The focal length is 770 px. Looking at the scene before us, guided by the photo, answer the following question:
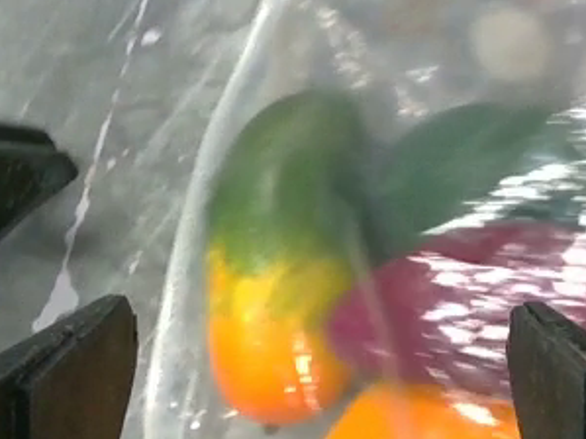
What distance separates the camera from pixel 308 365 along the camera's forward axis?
0.254 m

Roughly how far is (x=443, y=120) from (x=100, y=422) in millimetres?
169

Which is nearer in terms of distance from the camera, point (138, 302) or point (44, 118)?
point (138, 302)

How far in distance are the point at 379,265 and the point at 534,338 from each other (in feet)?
0.412

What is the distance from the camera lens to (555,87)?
0.933 ft

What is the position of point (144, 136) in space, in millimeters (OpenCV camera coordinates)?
(-66, -37, 351)

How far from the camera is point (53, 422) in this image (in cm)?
11.1

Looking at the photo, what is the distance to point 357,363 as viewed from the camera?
242mm

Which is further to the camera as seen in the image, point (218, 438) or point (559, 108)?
point (218, 438)

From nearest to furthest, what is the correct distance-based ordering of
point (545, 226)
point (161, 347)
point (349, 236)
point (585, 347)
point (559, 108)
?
point (585, 347)
point (545, 226)
point (349, 236)
point (559, 108)
point (161, 347)

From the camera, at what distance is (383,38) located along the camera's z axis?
12.34 inches

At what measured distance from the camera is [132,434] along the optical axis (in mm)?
333

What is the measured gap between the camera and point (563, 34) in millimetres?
286

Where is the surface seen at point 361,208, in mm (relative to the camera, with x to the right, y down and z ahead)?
(24, -4, 263)

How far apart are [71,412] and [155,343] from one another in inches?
8.64

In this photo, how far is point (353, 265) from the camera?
0.836 feet

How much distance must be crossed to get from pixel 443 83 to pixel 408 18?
0.032 metres

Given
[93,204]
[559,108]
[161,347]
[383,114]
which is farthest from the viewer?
[93,204]

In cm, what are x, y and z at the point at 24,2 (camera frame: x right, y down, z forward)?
(-13.1, -10.7, 38.8)

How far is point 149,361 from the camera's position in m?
0.335

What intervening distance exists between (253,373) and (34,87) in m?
0.198

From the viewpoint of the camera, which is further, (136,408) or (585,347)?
(136,408)

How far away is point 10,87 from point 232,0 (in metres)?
0.122
